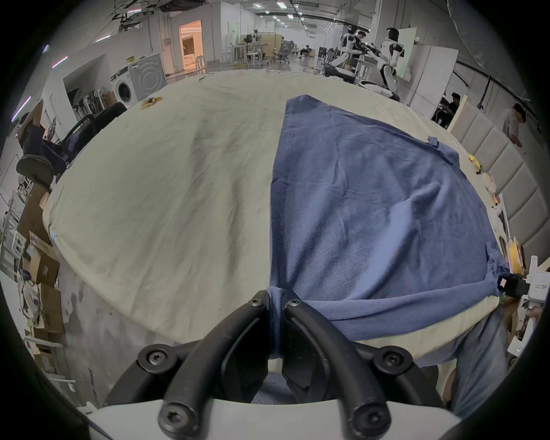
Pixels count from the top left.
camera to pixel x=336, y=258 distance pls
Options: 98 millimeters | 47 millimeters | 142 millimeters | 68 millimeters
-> 142 millimeters
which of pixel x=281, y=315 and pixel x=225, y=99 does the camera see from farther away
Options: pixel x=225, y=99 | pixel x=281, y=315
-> pixel x=225, y=99
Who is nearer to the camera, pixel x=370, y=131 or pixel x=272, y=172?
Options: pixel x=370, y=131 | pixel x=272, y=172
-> pixel x=272, y=172
